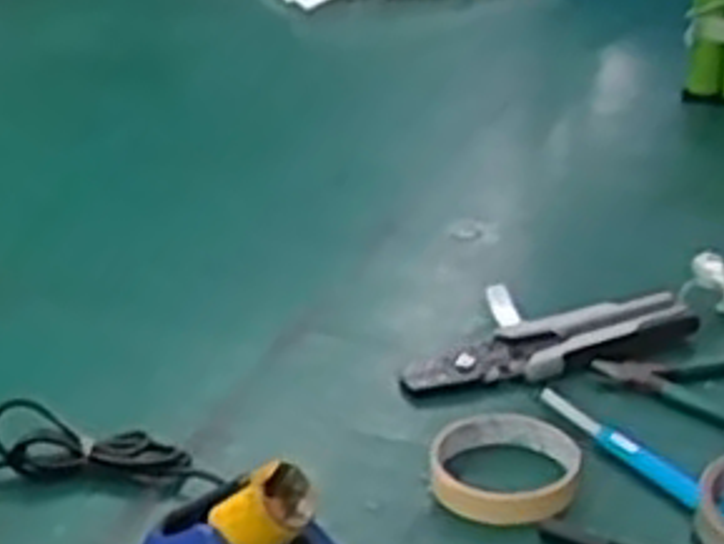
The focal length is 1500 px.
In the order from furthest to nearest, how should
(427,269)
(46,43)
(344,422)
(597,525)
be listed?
(46,43) > (427,269) > (344,422) > (597,525)

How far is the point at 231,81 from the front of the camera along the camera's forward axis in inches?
52.45

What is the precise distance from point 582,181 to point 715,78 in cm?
18.9

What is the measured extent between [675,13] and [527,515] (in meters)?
0.897

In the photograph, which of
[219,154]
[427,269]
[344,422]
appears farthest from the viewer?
[219,154]

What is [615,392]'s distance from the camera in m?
0.909

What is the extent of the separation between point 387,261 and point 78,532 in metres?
0.374

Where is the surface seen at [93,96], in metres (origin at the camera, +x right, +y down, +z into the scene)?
(-0.230, -0.150, 1.293)

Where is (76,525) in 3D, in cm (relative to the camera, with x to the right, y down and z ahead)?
(-15.4, 13.7, 81.0)

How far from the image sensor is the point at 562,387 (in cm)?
91.1

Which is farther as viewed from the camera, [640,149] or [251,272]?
[640,149]

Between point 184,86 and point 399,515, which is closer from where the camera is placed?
point 399,515

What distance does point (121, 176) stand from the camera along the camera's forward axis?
1.185 meters

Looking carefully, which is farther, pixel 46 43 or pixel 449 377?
pixel 46 43

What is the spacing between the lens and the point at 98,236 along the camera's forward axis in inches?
43.28

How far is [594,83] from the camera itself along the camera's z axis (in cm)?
143.2

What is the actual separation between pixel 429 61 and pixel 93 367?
1.853ft

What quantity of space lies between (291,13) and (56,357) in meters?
0.607

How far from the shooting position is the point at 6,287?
1.045 m

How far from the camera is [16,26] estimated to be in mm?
1409

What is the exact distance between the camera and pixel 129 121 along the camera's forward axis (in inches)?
49.46

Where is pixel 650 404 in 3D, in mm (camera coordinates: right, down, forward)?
(173, 80, 898)

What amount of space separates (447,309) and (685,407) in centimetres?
18.3
